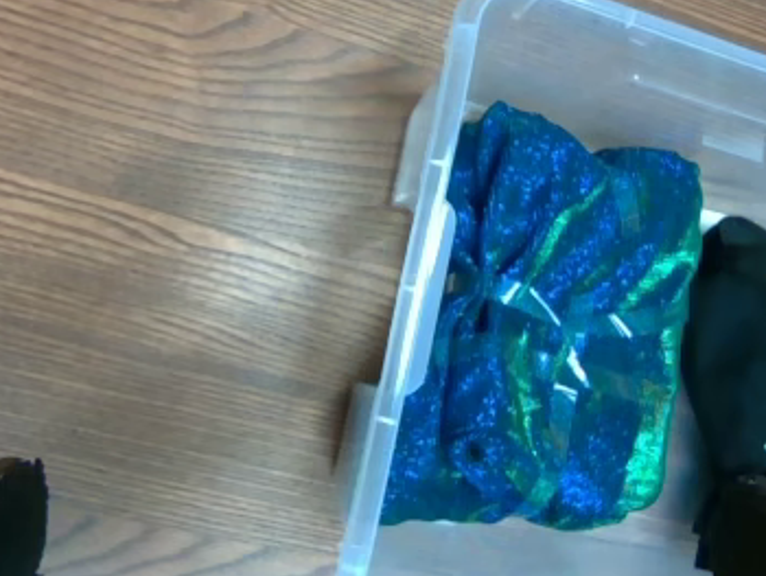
tcp to the glittery blue cloth at 537,412 along the approach axis, how far
Options: 0.203m | 0.530m | 0.856m | 0.328m
0.203m
Measure the sideways offset of the glittery blue cloth at 537,412 from the jaws.
Options: 0.073m to the left | 0.073m to the right
0.073m to the right
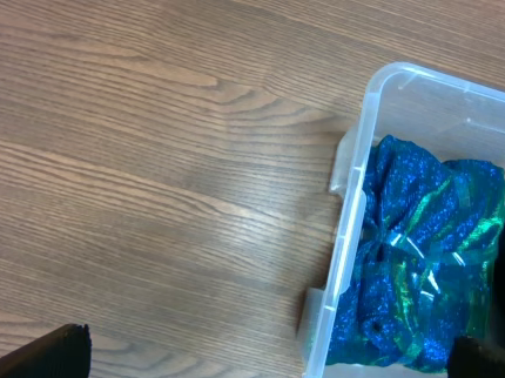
tcp to the glittery blue cloth at 416,298 along the approach axis, how far
Options: 0.318m | 0.195m
0.195m
Measure the sideways offset of the glittery blue cloth at 416,298 from the jaws.
Options: 0.125m to the left | 0.125m to the right
0.125m to the right
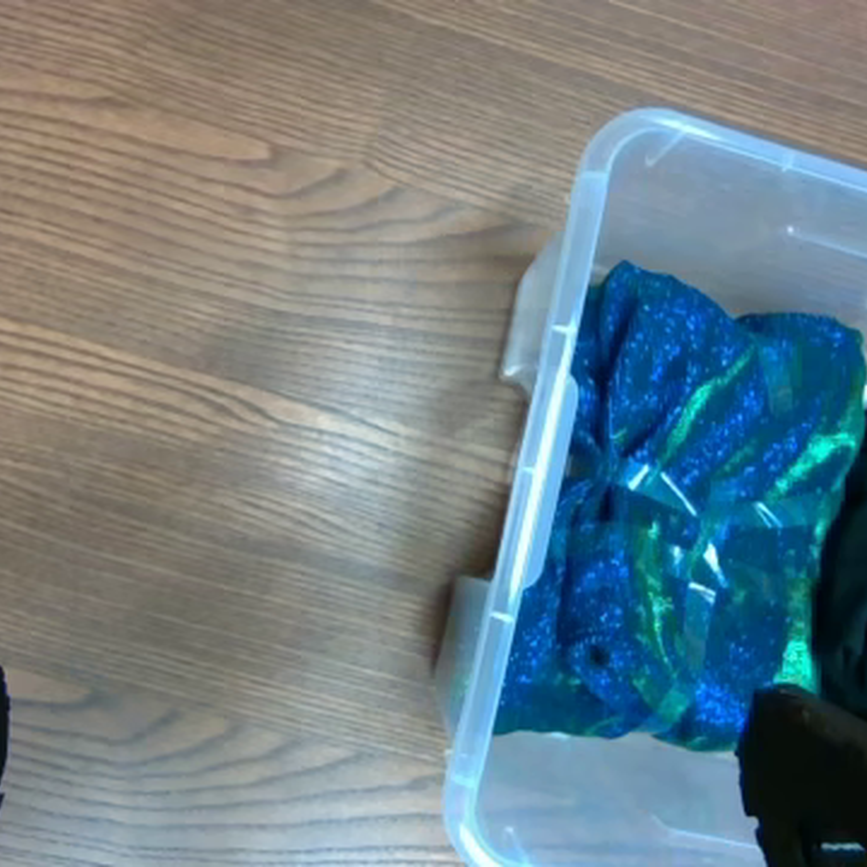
tcp to the glittery blue cloth at 663,615 along the approach axis, how far
Options: 0.190m | 0.309m | 0.503m | 0.117m
0.190m
Measure the sideways offset of the glittery blue cloth at 663,615 from the jaws.
Options: 0.119m to the right | 0.119m to the left
0.119m to the right
